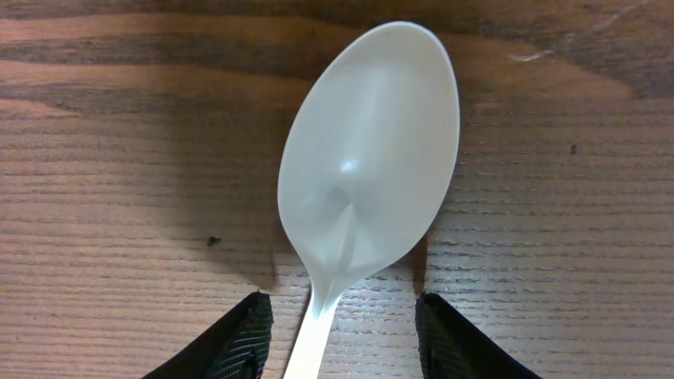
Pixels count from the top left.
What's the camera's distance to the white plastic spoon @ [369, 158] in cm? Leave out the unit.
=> 8.5
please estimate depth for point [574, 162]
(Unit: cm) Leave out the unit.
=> 8.4
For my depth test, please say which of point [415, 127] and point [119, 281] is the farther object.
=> point [119, 281]
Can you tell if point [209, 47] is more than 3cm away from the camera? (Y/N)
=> Y
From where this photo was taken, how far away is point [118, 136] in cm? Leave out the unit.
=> 8.9
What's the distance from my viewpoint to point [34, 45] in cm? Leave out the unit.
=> 8.2
